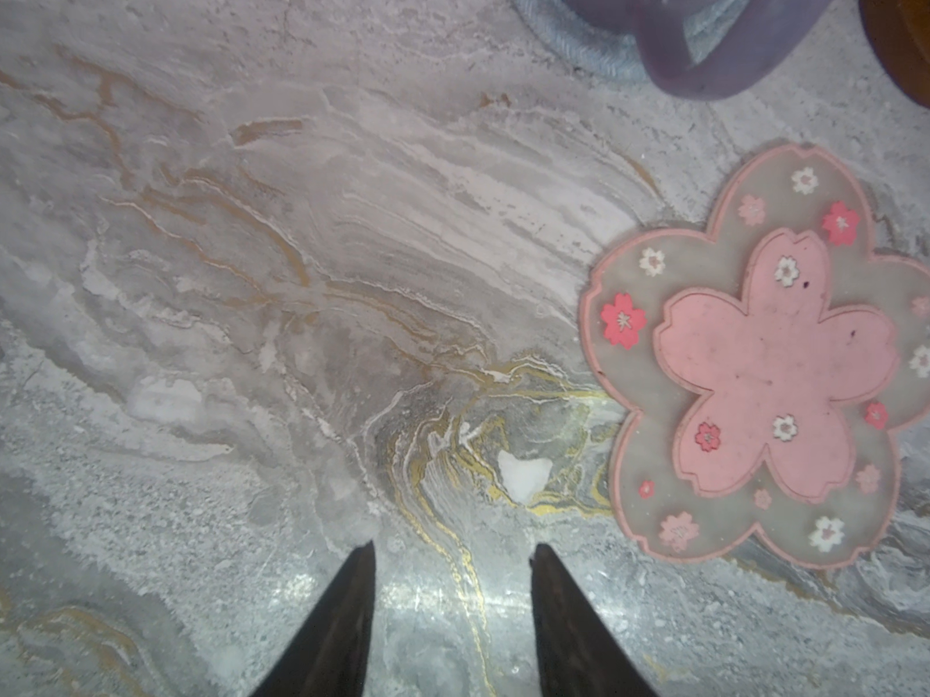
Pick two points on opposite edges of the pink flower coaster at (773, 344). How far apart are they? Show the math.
True size ≈ 15.0 cm
Edges: (668, 228), (873, 545)
Size in pixels = √((873 − 668)² + (545 − 228)²) = 378 px
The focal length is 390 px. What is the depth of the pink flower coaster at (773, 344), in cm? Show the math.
Depth = focal length × true size / size in pixels = 390 × 15.0 / 378 = 15.5 cm
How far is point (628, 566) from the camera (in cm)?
15.4
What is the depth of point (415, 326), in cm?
14.2
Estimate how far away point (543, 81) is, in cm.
14.0
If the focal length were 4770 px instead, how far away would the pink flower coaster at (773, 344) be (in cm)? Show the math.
Depth = focal length × true size / size in pixels = 4770 × 15.0 / 378 = 189.3 cm
